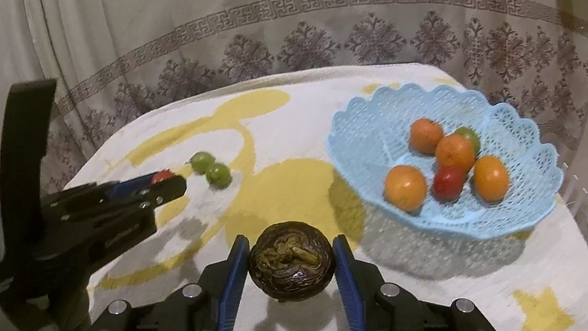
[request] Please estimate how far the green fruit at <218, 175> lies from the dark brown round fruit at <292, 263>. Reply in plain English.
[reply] It's about 7.7 inches.
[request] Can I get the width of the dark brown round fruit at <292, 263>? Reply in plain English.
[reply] Just about 1.5 inches.
